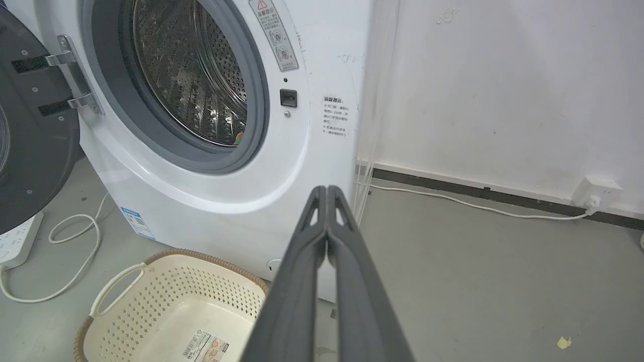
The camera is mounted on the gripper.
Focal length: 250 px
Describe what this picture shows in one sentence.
A gripper points toward a white front-loading washing machine with its door open, with a cream laundry basket on the grey floor in front of it.

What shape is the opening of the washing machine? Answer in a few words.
Round

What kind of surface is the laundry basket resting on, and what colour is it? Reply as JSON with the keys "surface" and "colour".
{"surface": "floor", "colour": "grey"}

How far does the camera sit from the wall socket at (596,193) in mm? Tell me briefly.
It's roughly 715 millimetres from the lens.

Give an estimate of the distance between the basket at (200,259) and the wall socket at (596,193). Use mm. Tell me briefly.
About 1121 millimetres, straight-line.

